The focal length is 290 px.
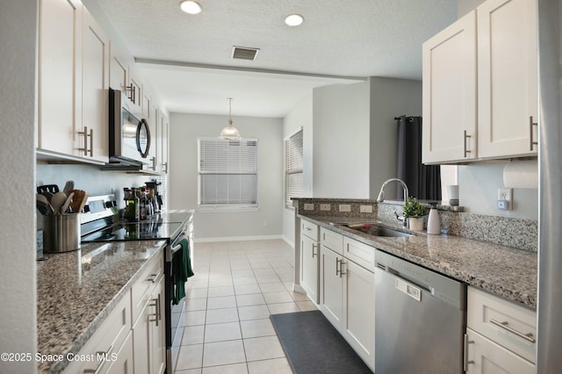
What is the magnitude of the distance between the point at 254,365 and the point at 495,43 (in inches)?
93.6

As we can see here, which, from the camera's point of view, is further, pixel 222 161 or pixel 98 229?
pixel 222 161

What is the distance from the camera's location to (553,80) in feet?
2.22

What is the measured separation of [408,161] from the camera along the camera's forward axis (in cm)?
381

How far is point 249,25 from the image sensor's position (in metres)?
2.56

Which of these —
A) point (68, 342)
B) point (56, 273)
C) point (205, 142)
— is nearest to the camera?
point (68, 342)

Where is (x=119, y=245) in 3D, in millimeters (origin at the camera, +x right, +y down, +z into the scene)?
(-927, 336, 1669)

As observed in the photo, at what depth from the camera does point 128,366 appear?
111cm

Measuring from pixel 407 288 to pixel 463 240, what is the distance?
59 centimetres

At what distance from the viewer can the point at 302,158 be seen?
5273mm

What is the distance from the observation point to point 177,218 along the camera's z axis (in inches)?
122

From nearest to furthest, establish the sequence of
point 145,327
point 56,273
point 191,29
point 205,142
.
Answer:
point 56,273 < point 145,327 < point 191,29 < point 205,142

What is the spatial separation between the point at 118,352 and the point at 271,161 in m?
5.56

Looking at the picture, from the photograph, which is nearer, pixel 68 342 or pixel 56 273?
pixel 68 342

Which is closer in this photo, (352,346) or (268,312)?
(352,346)

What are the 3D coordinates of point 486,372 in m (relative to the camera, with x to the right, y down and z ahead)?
(0.75, 0.68, 1.06)

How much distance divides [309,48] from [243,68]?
896mm

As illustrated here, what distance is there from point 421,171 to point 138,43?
3623 millimetres

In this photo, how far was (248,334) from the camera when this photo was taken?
240 centimetres

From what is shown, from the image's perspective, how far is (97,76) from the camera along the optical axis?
5.48ft

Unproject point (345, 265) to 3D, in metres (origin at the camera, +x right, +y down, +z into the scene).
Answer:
(0.48, 0.58, 2.14)

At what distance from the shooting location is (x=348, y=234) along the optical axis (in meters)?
2.09

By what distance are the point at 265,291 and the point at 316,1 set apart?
291 cm
